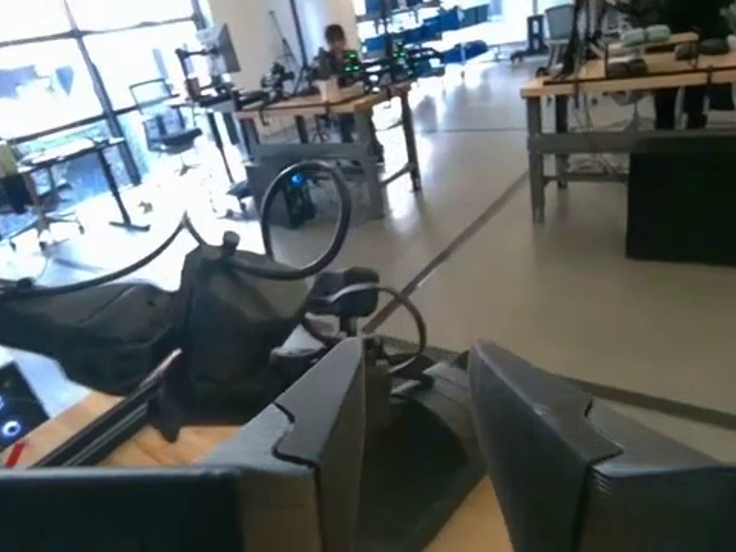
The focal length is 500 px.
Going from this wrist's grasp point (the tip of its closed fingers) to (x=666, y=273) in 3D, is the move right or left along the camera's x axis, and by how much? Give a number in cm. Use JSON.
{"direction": "right", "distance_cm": 151.9}

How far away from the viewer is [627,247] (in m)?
2.627

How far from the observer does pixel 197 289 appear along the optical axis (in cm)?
30.6

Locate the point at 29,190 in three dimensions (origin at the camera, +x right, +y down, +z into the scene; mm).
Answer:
(-2948, -743, 4405)

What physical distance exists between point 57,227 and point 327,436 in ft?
18.347

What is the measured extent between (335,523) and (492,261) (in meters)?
3.008

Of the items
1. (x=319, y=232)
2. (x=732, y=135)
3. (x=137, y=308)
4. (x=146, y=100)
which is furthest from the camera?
(x=146, y=100)

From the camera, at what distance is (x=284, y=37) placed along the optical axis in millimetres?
5067

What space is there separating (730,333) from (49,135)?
553.1 centimetres

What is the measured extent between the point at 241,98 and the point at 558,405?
199.30 inches

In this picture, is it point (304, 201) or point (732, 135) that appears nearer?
point (732, 135)

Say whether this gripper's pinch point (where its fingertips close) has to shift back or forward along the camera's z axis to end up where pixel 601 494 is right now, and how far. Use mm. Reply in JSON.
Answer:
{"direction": "back", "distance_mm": 51}

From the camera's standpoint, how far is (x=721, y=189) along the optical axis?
226.6 centimetres

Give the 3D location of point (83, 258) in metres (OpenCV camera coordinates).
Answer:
(-2.466, -0.153, 4.382)

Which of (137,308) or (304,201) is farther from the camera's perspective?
(304,201)

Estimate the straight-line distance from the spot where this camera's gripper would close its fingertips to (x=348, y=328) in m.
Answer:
0.298

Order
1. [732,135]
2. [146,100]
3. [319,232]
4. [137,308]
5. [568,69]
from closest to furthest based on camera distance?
1. [137,308]
2. [732,135]
3. [568,69]
4. [319,232]
5. [146,100]

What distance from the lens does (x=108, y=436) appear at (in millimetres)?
784

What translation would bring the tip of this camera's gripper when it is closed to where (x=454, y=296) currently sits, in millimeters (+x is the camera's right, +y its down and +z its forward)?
(462, 94, 2616)

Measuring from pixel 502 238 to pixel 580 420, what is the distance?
326.8 centimetres

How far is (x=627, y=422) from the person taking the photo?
69 millimetres

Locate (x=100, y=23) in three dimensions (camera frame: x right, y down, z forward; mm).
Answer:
(-2586, -2441, 4857)

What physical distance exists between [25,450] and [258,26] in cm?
504.3

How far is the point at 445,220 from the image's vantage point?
3.647 meters

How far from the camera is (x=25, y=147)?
15.222ft

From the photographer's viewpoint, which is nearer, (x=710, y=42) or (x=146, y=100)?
(x=710, y=42)

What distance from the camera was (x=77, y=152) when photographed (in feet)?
15.302
